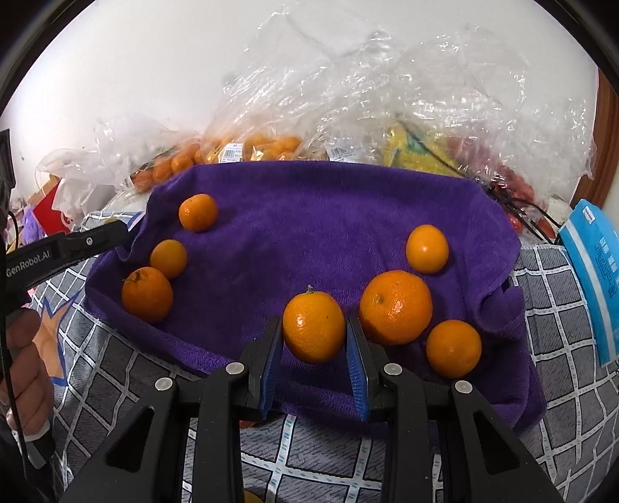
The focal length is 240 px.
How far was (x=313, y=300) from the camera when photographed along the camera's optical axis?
0.362ft

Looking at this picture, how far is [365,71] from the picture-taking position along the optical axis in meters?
0.213

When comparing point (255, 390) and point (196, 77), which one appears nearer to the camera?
point (255, 390)

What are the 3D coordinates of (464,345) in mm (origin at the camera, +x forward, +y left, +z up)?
(98, -76, -41)

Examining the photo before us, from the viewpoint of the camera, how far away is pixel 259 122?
0.279 metres

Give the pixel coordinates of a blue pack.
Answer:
[596, 279]

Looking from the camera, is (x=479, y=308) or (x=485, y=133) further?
(x=485, y=133)

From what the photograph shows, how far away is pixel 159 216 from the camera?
21.5cm

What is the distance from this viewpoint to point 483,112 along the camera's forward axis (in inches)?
5.84

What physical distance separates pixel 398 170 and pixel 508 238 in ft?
0.396

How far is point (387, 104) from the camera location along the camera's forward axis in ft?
0.711

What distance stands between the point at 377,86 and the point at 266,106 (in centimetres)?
14.8

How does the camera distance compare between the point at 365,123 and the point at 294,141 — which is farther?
the point at 294,141

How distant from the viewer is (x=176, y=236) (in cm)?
22.2

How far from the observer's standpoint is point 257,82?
0.244m

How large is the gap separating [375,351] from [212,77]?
17.95 inches

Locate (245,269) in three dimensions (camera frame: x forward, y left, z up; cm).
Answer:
(18.2, 5.4, -0.5)

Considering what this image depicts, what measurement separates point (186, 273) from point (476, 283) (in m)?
0.222
